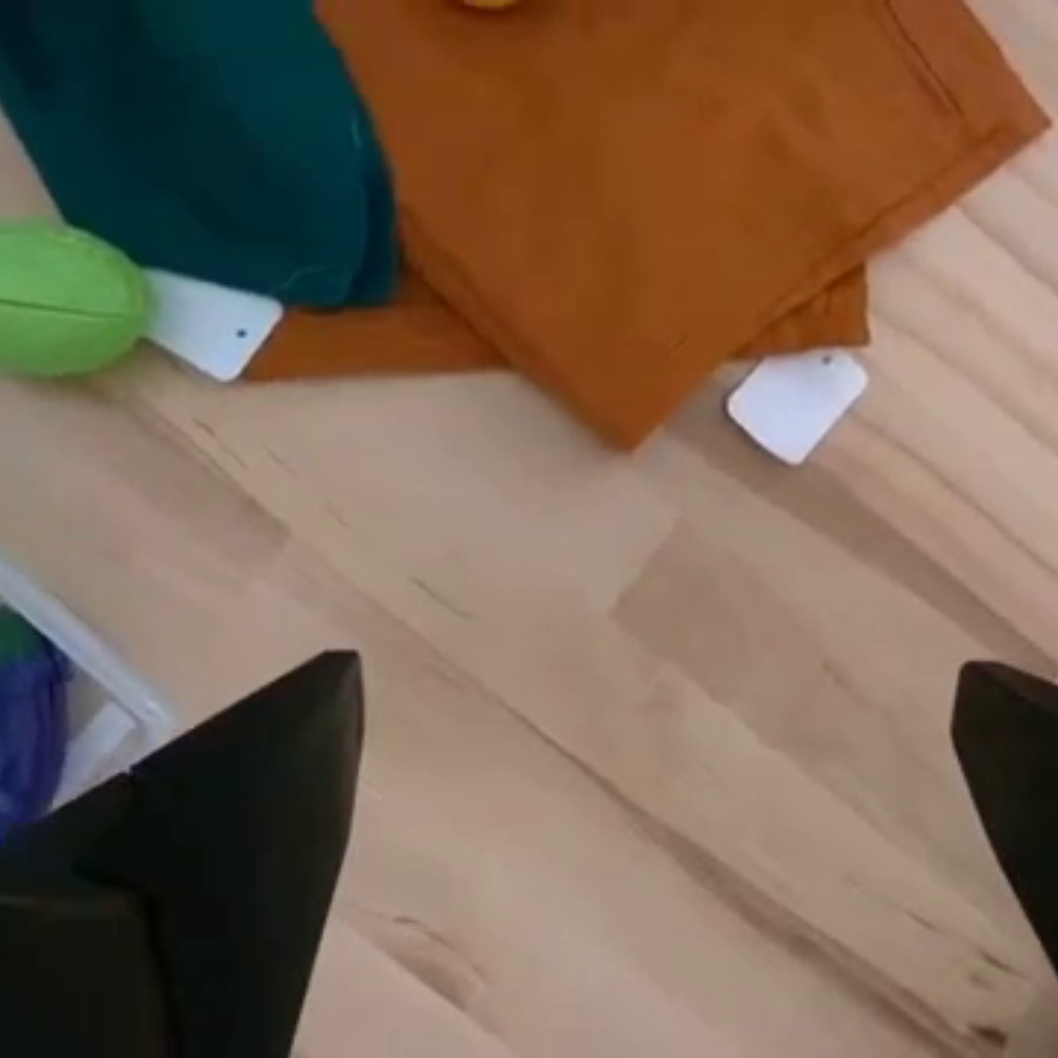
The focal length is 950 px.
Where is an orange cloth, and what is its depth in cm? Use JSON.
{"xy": [665, 157], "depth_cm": 34.7}
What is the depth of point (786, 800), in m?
0.347
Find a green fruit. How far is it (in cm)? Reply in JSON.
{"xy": [30, 295], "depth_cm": 28.7}
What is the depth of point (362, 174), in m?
0.321
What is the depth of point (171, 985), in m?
0.063
